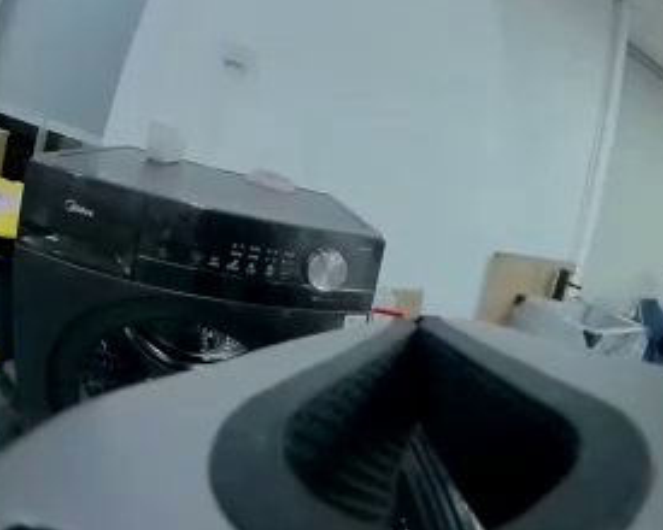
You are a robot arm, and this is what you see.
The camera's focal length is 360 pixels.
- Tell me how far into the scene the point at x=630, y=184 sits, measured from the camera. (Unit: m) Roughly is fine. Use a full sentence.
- Measured from the camera, the point at x=630, y=184 is 1.9 m away.
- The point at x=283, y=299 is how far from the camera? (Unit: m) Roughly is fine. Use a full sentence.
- The depth of the point at x=283, y=299 is 0.6 m.
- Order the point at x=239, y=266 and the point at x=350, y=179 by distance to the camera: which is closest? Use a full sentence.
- Comparing the point at x=239, y=266 and the point at x=350, y=179, the smaller distance from the camera belongs to the point at x=239, y=266.
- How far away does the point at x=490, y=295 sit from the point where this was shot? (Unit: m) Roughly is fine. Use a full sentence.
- The distance from the camera to the point at x=490, y=295 comes out to 1.7 m.
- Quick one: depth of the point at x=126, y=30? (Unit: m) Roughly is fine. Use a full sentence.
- The distance from the camera to the point at x=126, y=30 comes out to 1.3 m.
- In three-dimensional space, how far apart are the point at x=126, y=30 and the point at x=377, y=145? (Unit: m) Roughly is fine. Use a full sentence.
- As the crow flies, the point at x=126, y=30 to the point at x=377, y=145 is 1.2 m.
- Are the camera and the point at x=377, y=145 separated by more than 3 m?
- nope
